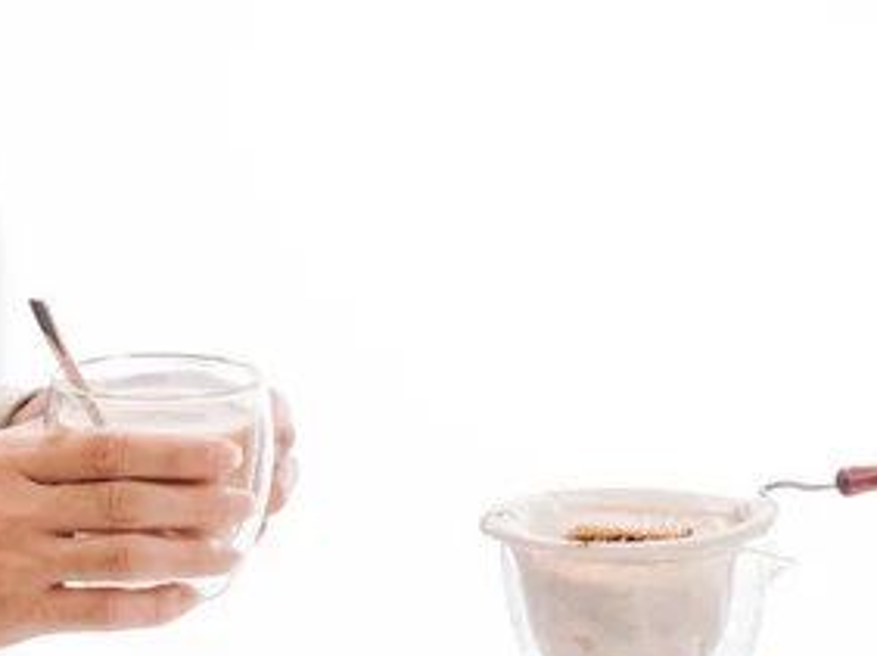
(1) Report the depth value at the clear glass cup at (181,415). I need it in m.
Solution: 1.49 m
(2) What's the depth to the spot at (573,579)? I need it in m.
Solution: 1.40 m
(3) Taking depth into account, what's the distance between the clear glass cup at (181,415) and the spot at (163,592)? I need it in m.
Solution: 0.07 m
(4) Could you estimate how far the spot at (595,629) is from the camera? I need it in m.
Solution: 1.40 m
